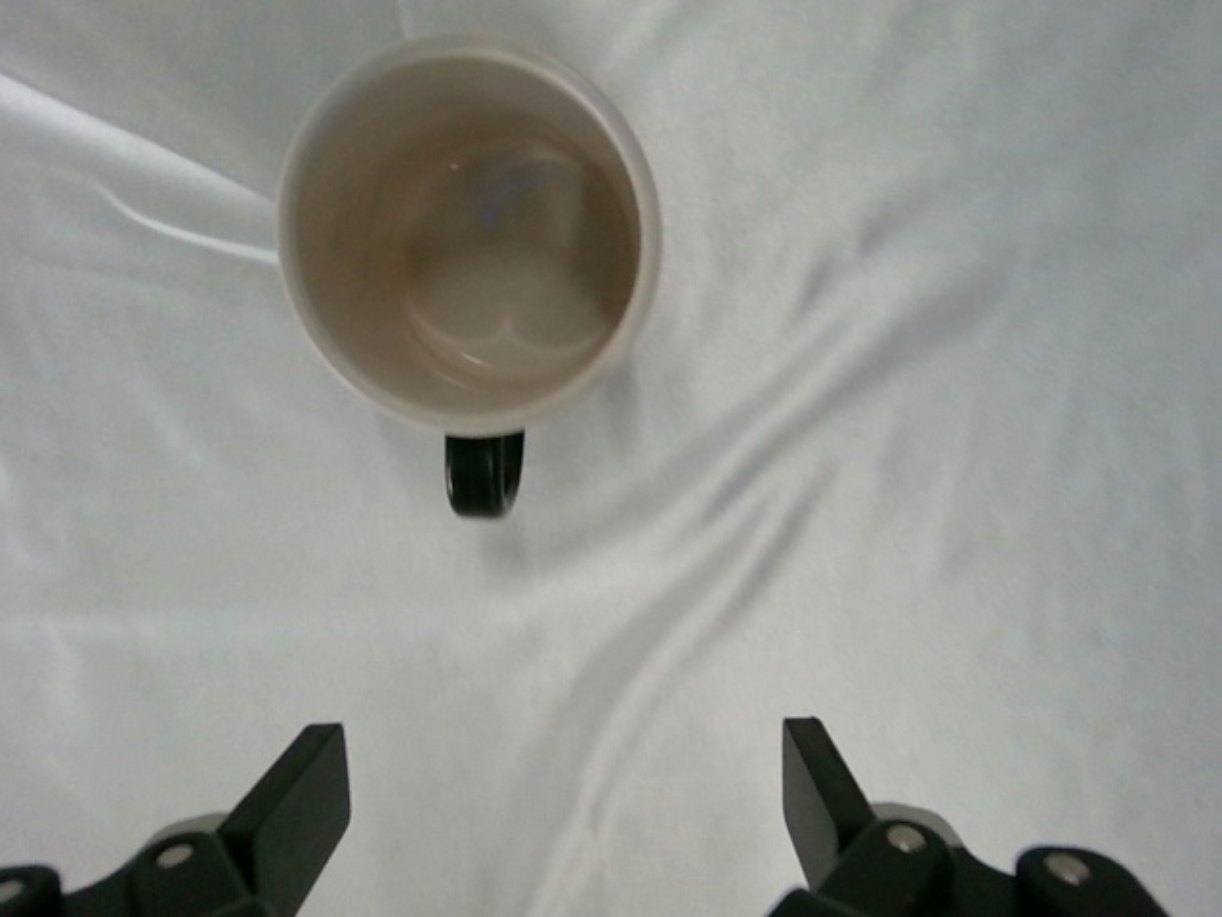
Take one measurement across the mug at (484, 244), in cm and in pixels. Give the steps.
Actual size ≈ 12.0 cm
Edges: (337, 371), (624, 125)
Size in the image = sqrt((624 - 337)^2 + (371 - 125)^2) = 378 px
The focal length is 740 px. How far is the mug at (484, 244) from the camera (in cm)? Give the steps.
Distance = focal length * actual size / size in the image = 740 * 12.0 / 378 = 23.5 cm
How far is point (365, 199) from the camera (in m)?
0.229
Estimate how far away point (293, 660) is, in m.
0.283
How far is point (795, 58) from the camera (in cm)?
24.4
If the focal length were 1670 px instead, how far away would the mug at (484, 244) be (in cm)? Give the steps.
Distance = focal length * actual size / size in the image = 1670 * 12.0 / 378 = 53.0 cm
